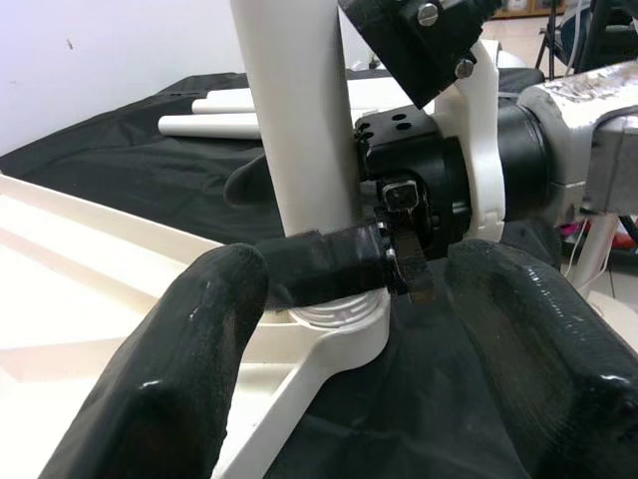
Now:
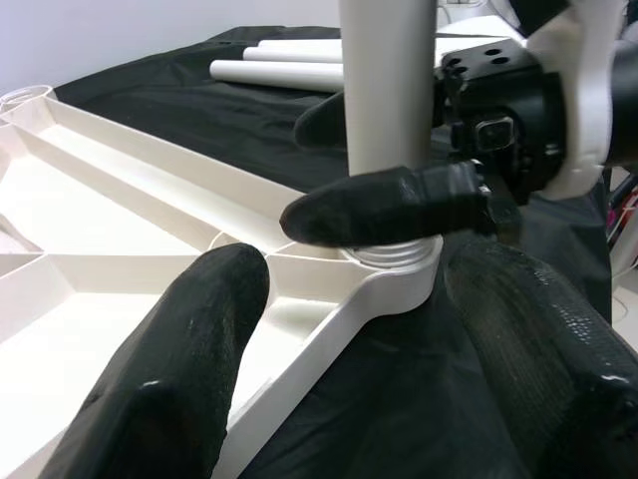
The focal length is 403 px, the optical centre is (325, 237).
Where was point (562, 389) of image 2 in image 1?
on the gripper
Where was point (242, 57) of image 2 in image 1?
[191, 110]
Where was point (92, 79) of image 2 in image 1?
[38, 145]
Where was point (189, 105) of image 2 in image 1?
[137, 166]
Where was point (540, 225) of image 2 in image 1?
hidden
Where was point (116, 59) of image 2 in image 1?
[63, 121]
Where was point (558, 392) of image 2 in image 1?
on the gripper
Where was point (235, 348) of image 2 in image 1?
on the gripper
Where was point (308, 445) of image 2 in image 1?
out of view
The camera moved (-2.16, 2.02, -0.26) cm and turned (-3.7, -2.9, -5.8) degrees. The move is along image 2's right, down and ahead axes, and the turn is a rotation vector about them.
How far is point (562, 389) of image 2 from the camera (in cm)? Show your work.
Same point in image 1: it moves with the camera, so can't triangulate
Depth ~ 5.8 cm
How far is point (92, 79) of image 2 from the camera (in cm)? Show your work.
Same point in image 1: (38, 145)
Lens distortion: small
Corrected for the turn = (38, 145) rotated by (3.7, 2.9, 5.8) degrees = (74, 93)
Parallax in x = 74 - 92 = -18 px
Pixels from centre = 74 - 325 = -251 px
Depth = (focal length * move right - pixels from centre * move ahead) / parallax = (403 * (-2.16) - (-251) * (-0.26)) / (-18) = (-870.48 - 65.26) / (-18) = -935.74 / (-18) = 52.0 cm
